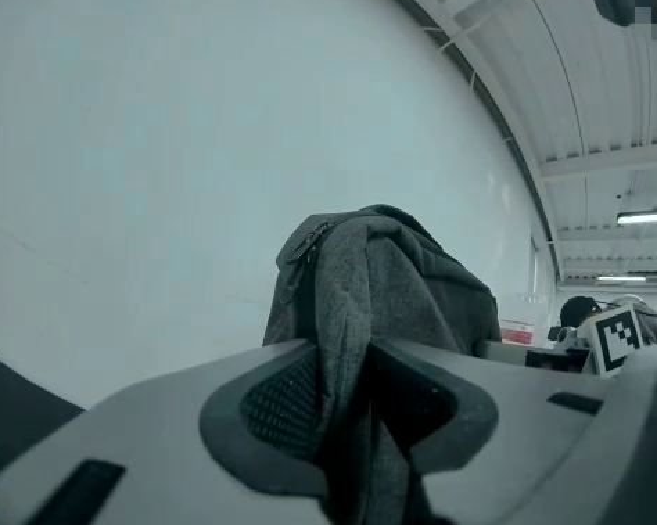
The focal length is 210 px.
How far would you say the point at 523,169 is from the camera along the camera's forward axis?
1.54m

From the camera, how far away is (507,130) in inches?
49.39

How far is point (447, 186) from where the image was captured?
2.686 ft

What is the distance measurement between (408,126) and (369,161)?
30.0 cm

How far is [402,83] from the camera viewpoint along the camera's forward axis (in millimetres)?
668

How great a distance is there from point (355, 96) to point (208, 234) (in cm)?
61.1

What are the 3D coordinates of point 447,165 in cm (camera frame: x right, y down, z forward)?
(55.3, -44.7, 82.0)

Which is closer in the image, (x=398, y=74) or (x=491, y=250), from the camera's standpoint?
(x=398, y=74)

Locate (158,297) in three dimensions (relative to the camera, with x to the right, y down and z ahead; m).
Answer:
(-0.332, 0.075, 0.356)

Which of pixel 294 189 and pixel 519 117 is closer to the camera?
pixel 294 189

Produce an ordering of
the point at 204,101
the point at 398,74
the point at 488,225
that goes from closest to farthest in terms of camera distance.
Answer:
the point at 204,101, the point at 398,74, the point at 488,225

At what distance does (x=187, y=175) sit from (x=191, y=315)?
0.28 m

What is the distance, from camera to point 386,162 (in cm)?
62.7

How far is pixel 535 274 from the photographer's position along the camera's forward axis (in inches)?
75.18

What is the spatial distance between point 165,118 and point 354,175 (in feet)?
1.62

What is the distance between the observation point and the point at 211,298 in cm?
40.8

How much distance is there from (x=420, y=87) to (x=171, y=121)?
102.5 cm

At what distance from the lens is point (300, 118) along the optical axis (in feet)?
1.55

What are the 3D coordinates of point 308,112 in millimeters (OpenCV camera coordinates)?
(-62, -403, 482)

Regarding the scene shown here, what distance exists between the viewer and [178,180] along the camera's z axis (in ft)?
1.17

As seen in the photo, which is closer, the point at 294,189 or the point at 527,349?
the point at 527,349

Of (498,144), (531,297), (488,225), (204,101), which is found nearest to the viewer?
(204,101)

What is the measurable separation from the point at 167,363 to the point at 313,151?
59.7 cm
